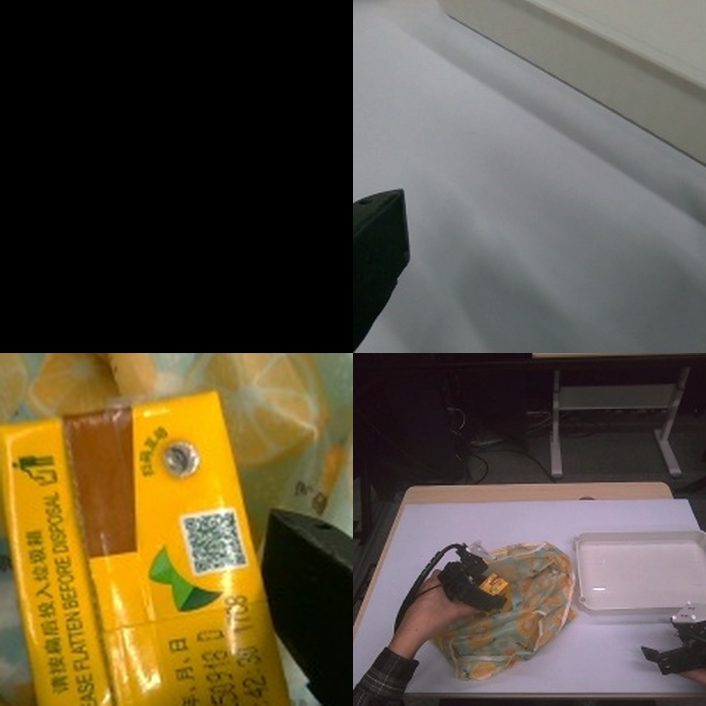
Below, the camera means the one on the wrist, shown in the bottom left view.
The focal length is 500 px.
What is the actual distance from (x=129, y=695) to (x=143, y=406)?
0.160 ft

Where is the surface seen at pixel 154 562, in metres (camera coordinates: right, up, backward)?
(-0.004, -0.006, -0.085)

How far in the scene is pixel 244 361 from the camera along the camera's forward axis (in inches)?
6.33

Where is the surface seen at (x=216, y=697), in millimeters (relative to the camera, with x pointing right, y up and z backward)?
(6, -28, -87)

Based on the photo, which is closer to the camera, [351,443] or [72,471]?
[72,471]

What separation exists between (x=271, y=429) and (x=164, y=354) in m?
0.044

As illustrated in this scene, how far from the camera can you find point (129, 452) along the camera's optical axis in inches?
3.34

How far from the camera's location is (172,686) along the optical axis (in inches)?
3.33

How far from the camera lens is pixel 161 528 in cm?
8.5

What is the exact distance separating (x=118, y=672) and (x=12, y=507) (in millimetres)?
32

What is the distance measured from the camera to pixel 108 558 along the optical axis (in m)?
0.083

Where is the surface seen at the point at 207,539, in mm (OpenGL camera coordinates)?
(5, -2, -88)

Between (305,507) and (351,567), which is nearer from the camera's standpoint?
(351,567)

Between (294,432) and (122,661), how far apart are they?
3.88 inches

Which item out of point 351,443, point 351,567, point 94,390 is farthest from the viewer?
point 94,390

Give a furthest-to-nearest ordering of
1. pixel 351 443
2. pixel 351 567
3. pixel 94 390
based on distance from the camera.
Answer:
pixel 94 390 → pixel 351 443 → pixel 351 567

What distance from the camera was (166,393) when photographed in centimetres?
16.9

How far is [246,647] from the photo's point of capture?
84 millimetres

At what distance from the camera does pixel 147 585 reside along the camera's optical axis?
84 mm

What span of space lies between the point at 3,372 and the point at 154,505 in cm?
8.1

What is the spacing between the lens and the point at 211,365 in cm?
16.5

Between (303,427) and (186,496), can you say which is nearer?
(186,496)
